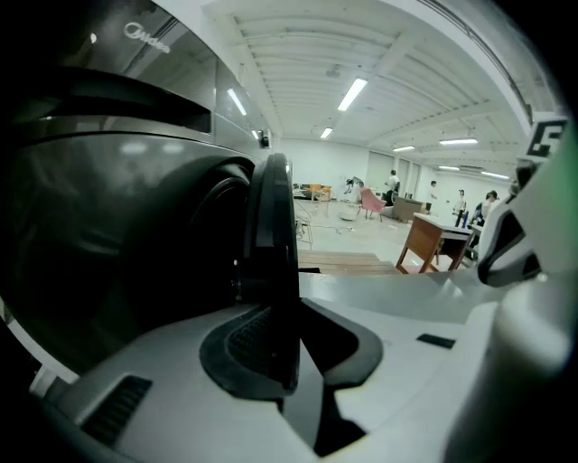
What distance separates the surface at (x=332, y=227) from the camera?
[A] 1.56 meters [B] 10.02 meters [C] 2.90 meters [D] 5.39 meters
[C] 2.90 meters
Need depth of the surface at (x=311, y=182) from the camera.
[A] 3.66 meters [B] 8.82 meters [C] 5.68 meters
[C] 5.68 meters
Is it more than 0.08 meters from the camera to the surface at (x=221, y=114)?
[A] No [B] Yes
[B] Yes
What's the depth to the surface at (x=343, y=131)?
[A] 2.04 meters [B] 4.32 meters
[B] 4.32 meters
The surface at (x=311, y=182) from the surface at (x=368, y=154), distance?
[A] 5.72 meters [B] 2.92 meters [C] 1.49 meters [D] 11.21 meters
[B] 2.92 meters
